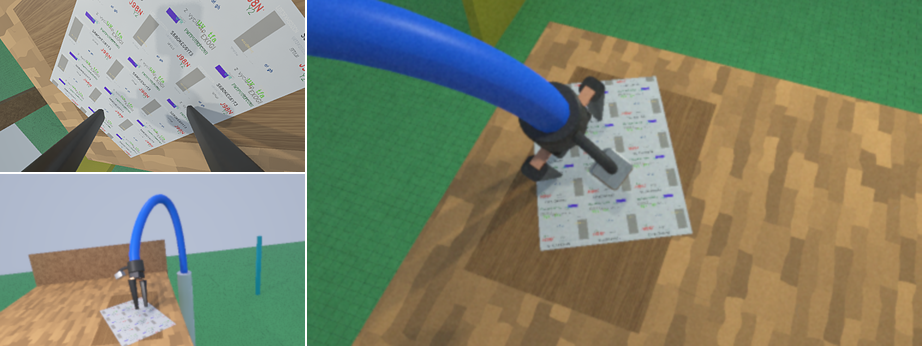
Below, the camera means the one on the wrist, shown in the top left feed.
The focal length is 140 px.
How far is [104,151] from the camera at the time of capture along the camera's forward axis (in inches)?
12.23

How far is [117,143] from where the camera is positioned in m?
0.272

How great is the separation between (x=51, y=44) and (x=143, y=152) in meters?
0.228

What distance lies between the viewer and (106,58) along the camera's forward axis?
180 millimetres

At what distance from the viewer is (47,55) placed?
0.227m

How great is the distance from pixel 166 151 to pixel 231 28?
0.193 meters

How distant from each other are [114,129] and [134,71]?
0.436 feet

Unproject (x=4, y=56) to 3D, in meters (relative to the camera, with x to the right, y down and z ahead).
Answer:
(-2.134, -0.425, 2.063)

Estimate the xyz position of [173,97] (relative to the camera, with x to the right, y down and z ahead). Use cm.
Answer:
(2.5, 1.4, 16.8)

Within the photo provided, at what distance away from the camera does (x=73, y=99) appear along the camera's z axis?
258 mm

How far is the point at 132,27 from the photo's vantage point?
5.76 inches

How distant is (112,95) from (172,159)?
0.142 meters

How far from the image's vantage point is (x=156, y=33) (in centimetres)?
14.0

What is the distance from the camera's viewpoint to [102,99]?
0.224m

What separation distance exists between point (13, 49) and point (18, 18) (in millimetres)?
79

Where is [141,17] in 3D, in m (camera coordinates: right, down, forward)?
(-0.011, -0.067, 0.138)

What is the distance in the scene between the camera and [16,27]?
8.85 inches
